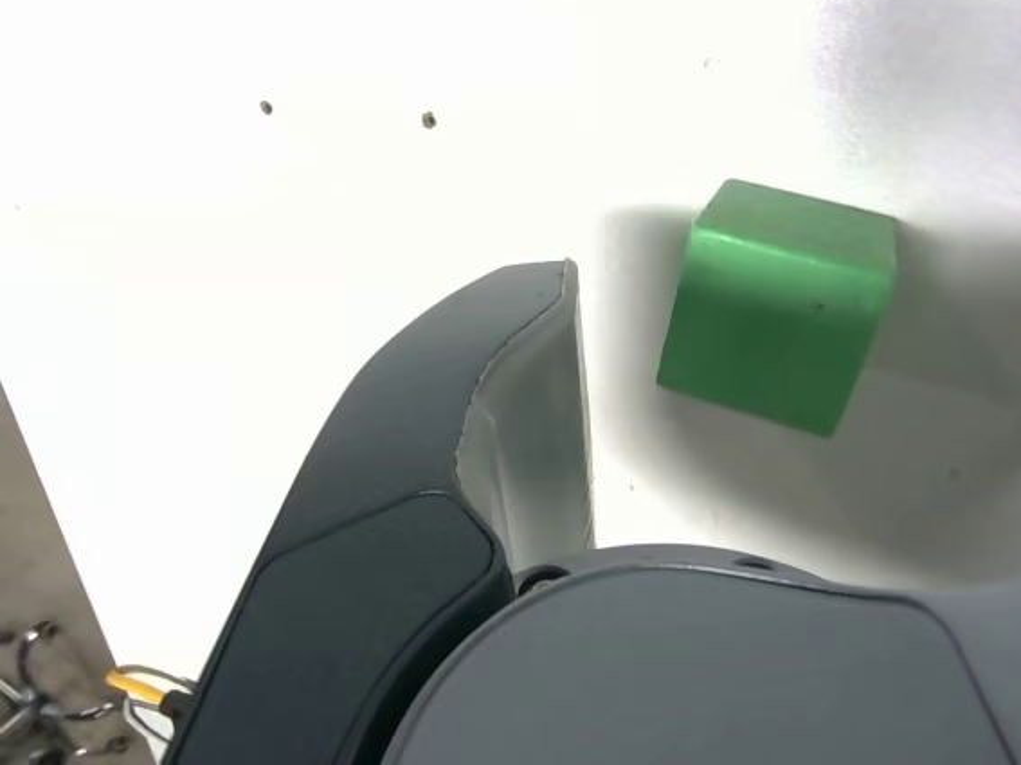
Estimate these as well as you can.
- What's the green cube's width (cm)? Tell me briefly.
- It measures about 4.0 cm.
